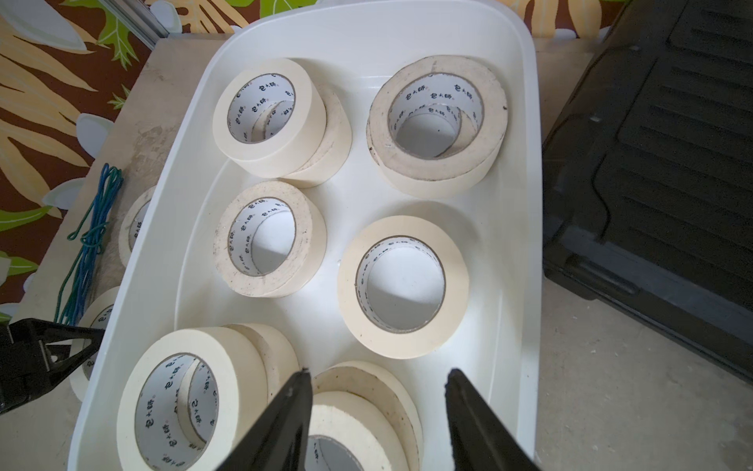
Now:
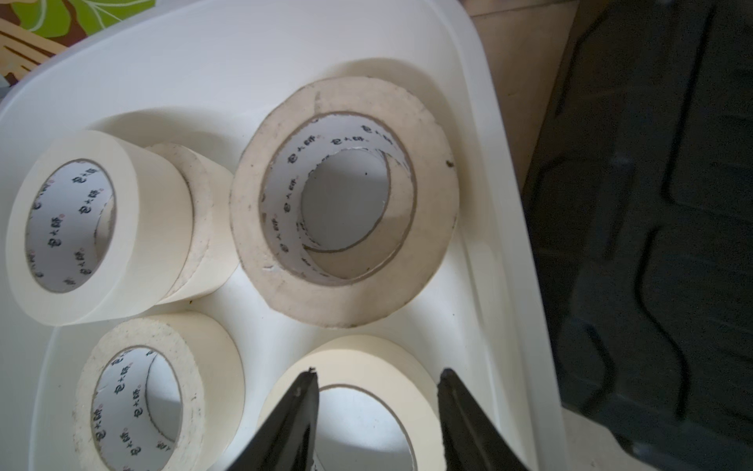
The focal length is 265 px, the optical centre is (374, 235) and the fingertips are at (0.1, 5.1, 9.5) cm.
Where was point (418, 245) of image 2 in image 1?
[479, 145]
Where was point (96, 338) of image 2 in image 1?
[241, 189]
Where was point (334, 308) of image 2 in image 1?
[424, 170]
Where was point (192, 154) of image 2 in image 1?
[331, 91]
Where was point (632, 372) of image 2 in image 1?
[581, 212]
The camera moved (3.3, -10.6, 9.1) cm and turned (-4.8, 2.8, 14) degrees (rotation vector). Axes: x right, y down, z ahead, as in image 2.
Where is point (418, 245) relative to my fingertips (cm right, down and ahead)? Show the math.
In image 1: (479, 145)
Lens distortion: small
With the camera's turn undone = (479, 145) rotated by (4.8, -2.8, -14) degrees = (440, 99)
Shift in y = 99 - 245 = -146 px
Pixels from centre = 99 - 235 = -136 px
Depth = (focal length · move down - pixels from centre · move ahead) / shift = (265 · (-10.6) - (-136) · 9.1) / (-146) = (-2809 - (-1237.6)) / (-146) = -1571.4 / (-146) = 10.8 cm
Right of the camera = (x - centre x) · depth / focal length = (418 - 374) · 10.8 / 265 = 1.8 cm
Down from the camera = (y - centre y) · depth / focal length = (245 - 235) · 10.8 / 265 = 0.4 cm
From the fingertips = (right, down, depth) - fingertips = (1.8, 0.4, 10.8) - (0.1, 5.1, 9.5) = (1.7, -4.7, 1.3) cm
Between the fingers? no
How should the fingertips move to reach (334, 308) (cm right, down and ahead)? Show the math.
In image 1: (424, 170)
Lens distortion: small
With the camera's turn undone = (424, 170) rotated by (4.8, -2.8, -14) degrees = (392, 138)
Shift in y = 138 - 308 = -170 px
Pixels from centre = 138 - 235 = -97 px
Depth = (focal length · move down - pixels from centre · move ahead) / shift = (265 · (-10.6) - (-97) · 9.1) / (-170) = (-2809 - (-882.7)) / (-170) = -1926.3 / (-170) = 11.3 cm
Right of the camera ≈ -1.7 cm
Down from the camera ≈ 2.9 cm
From the fingertips = (right, down, depth) - fingertips = (-1.7, 2.9, 11.3) - (0.1, 5.1, 9.5) = (-1.8, -2.2, 1.8) cm
Between the fingers? no
